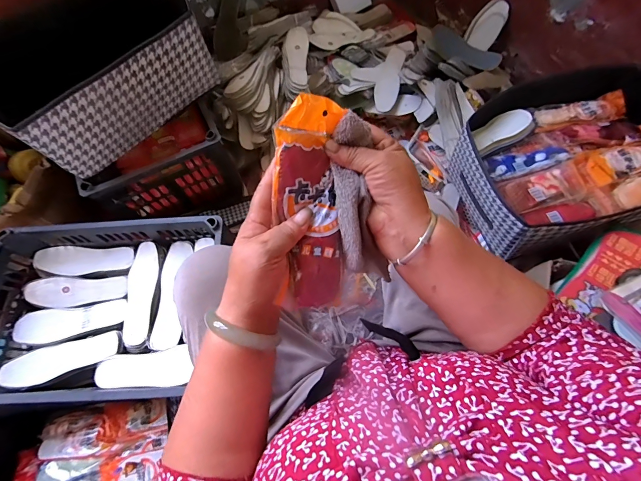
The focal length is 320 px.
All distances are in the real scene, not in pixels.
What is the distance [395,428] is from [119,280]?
731 mm

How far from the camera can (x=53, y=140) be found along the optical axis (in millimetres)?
632

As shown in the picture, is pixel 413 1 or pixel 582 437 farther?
pixel 413 1

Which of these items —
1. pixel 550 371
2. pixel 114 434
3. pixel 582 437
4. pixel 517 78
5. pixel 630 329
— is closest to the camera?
pixel 582 437

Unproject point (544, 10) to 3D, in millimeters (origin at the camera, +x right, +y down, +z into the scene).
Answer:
(664, -682, 964)

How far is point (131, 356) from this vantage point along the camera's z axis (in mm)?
657

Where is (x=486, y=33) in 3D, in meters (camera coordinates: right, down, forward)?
(0.538, -0.671, 1.054)

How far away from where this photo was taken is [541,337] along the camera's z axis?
29.5 centimetres

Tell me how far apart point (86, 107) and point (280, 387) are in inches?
25.38

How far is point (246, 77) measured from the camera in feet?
3.053

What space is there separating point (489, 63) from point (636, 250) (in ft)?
2.416

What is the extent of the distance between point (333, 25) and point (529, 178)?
0.810m

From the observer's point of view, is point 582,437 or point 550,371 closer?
point 582,437

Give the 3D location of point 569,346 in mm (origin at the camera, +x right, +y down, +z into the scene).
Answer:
(206, 88, 268)

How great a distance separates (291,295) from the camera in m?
0.301

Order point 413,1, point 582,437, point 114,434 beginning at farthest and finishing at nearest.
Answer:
point 413,1 → point 114,434 → point 582,437

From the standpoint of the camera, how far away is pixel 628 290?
52.8 cm

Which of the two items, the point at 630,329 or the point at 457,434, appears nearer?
the point at 457,434

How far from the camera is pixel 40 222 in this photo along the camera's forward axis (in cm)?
77.9

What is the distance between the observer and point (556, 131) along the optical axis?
29.73 inches

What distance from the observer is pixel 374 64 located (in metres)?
1.065

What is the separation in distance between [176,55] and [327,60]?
526 millimetres

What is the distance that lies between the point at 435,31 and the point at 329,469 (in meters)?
1.312
